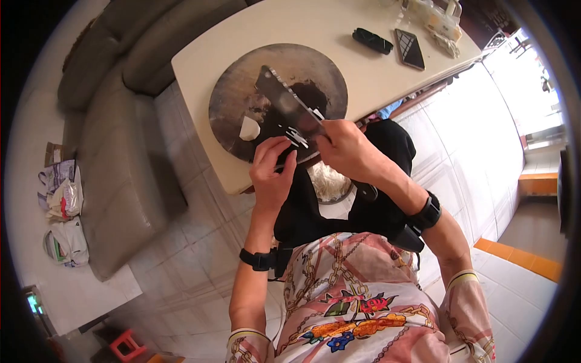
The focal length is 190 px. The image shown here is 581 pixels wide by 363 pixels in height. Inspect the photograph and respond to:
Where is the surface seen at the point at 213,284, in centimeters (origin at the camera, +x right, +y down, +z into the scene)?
(-45.2, 55.4, 94.9)

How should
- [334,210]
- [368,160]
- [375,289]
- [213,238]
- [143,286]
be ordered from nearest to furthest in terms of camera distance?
[368,160], [375,289], [334,210], [213,238], [143,286]

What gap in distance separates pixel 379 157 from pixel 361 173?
0.032 metres

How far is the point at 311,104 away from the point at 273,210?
221 millimetres

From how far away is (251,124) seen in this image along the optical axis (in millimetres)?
331

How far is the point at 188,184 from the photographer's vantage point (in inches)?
38.00

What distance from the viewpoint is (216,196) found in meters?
0.936

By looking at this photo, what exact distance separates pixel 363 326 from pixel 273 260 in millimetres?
213

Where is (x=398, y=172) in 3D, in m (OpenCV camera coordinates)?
(0.139, -0.024, 0.208)

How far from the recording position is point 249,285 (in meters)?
0.305

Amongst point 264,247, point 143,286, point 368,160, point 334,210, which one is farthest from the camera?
point 143,286

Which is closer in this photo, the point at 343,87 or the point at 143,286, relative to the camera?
the point at 343,87

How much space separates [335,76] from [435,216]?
328mm

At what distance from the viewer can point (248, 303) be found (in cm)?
29.7

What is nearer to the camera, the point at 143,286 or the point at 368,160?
the point at 368,160

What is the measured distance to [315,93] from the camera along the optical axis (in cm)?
34.2

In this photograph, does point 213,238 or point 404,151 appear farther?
point 213,238

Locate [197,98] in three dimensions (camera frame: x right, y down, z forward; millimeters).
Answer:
(-526, -538, 882)

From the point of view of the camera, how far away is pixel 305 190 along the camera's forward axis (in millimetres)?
589

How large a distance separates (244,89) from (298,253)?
40.4 centimetres

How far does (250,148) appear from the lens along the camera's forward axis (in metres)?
0.362

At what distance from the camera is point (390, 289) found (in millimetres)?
225

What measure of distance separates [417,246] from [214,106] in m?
0.488
